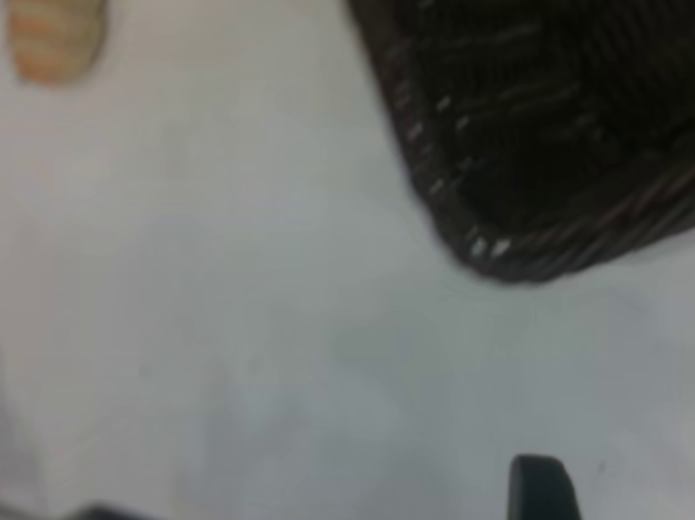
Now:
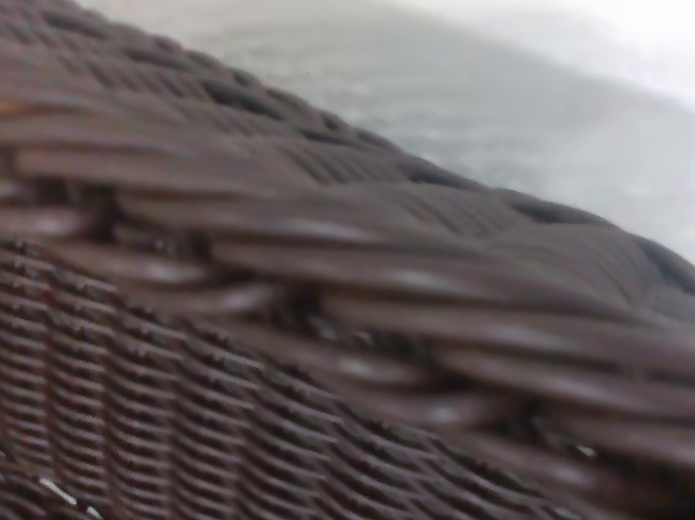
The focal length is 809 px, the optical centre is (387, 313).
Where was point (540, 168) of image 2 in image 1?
out of view
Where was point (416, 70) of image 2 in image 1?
out of view
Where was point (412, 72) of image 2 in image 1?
out of view
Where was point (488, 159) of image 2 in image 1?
out of view
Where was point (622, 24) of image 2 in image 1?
out of view
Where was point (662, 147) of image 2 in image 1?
out of view
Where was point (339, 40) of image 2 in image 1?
out of view
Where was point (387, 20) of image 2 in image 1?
out of view
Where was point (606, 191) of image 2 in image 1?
out of view
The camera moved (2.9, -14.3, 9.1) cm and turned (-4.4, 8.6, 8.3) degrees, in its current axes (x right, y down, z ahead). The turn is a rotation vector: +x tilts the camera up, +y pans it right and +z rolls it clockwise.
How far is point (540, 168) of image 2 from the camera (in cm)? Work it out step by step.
Same point in image 1: out of view, so can't triangulate
Depth ≈ 18.2 cm
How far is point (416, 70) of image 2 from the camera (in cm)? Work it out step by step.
Same point in image 1: out of view, so can't triangulate
Depth ≈ 18.7 cm
